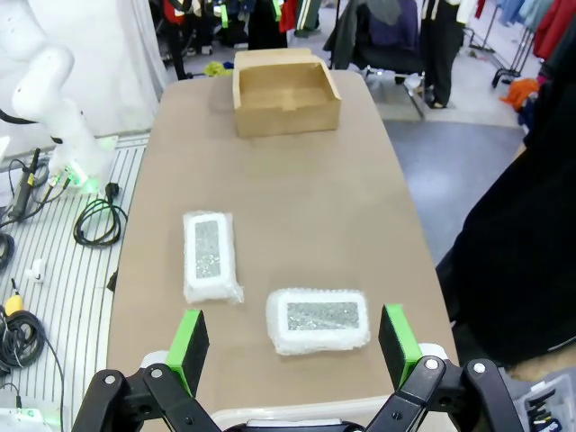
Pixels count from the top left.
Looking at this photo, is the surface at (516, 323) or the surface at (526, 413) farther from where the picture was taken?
the surface at (526, 413)
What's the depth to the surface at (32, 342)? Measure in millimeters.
580 mm
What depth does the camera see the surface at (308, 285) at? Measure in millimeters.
557 mm
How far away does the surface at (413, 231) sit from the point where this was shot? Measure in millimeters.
616 mm
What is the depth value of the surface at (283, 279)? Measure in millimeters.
564 mm
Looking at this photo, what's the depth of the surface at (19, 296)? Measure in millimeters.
633 mm
